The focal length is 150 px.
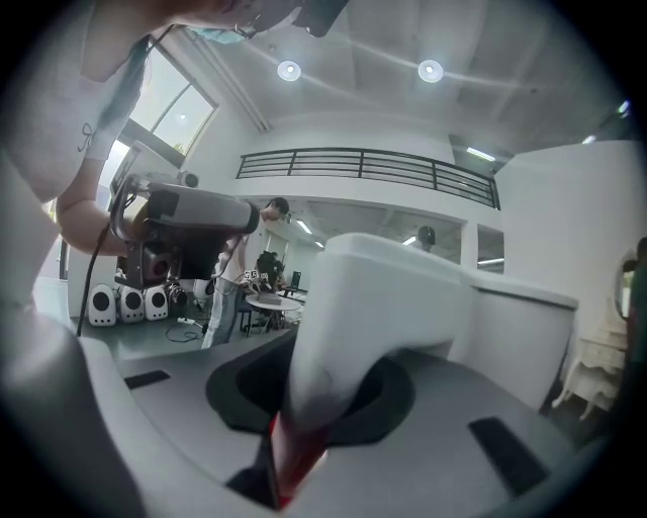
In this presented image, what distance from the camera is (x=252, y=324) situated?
98.08 inches

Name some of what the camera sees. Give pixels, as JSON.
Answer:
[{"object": "handle", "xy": [354, 324]}]

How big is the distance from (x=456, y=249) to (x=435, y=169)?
2.134 metres

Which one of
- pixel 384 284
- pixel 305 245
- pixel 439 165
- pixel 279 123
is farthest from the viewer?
pixel 305 245

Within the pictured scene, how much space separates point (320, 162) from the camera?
2631 mm

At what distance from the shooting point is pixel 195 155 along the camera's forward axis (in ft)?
6.621

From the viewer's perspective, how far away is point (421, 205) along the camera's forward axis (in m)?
2.069

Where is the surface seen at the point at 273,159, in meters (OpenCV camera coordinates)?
(-1.037, -2.153, 2.888)

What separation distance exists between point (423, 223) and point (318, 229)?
264.5 centimetres

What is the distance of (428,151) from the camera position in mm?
2139

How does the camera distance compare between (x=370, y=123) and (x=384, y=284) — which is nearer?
(x=384, y=284)

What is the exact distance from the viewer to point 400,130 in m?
2.261

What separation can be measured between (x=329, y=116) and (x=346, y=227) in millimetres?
2600

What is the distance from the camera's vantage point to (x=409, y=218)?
8.599ft

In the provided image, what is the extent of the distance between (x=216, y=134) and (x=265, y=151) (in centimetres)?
112.7

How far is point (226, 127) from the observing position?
232.1cm

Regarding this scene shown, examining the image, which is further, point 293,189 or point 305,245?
point 305,245

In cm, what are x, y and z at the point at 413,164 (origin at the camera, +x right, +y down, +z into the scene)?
(163.5, -166.6, 220.2)
